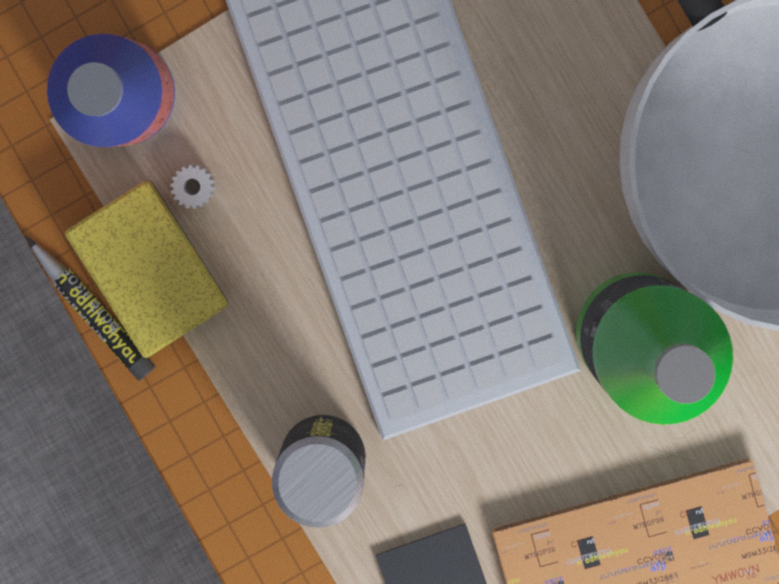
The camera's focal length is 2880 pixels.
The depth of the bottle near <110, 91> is 1.6 m.
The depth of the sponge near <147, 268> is 1.8 m.
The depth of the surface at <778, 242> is 1.8 m.
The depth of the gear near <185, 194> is 1.8 m.
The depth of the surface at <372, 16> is 1.8 m.
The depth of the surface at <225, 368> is 1.8 m.
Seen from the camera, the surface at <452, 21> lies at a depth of 1.8 m.
